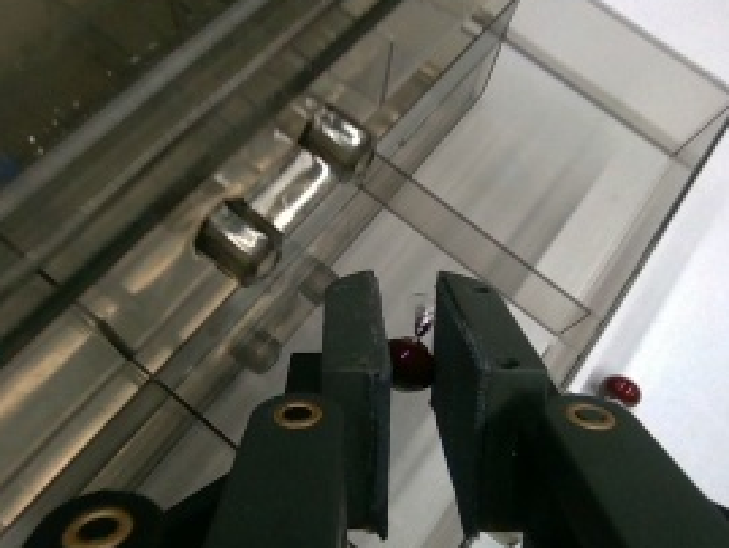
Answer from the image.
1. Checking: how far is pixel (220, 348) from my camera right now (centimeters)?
around 14.1 centimeters
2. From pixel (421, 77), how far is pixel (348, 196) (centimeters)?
around 3.5 centimeters
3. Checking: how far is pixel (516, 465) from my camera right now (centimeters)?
around 7.6 centimeters
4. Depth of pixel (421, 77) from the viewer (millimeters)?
around 142 millimeters
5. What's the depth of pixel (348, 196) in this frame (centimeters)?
around 15.4 centimeters
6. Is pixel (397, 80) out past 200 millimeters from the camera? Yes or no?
no
